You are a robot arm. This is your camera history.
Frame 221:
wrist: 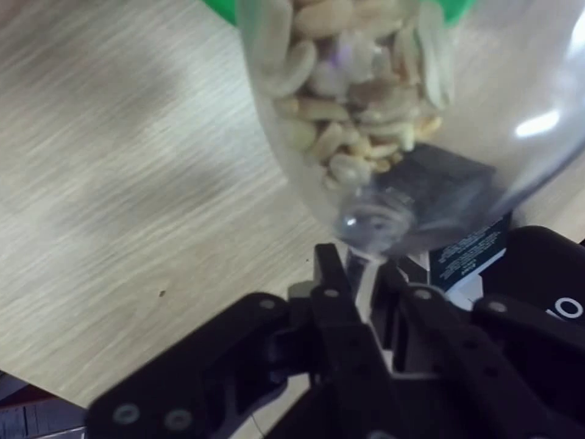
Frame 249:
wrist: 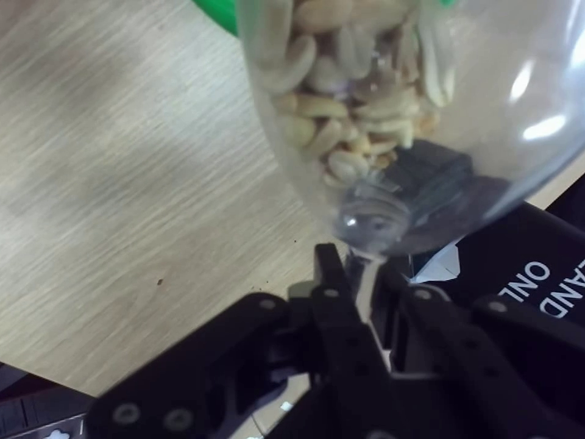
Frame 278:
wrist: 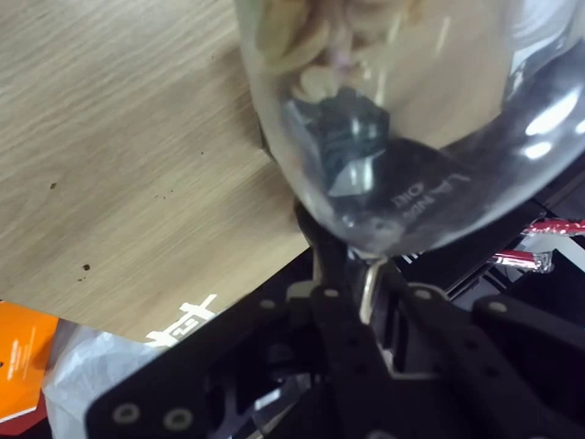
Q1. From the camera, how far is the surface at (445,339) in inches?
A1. Approximately 3.9 inches.

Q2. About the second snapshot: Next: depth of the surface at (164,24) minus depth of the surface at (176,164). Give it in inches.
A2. Approximately -1.6 inches.

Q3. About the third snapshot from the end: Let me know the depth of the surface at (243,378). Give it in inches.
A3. Approximately 4.7 inches.

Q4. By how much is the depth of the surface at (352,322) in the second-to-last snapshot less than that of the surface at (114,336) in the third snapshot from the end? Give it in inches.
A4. 5.8 inches.

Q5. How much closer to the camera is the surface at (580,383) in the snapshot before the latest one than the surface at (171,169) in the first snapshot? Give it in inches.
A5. 4.5 inches.

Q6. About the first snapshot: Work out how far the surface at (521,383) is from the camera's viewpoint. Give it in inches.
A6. Approximately 3.4 inches.

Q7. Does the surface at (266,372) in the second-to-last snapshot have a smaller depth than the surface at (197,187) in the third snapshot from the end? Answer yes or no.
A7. Yes.

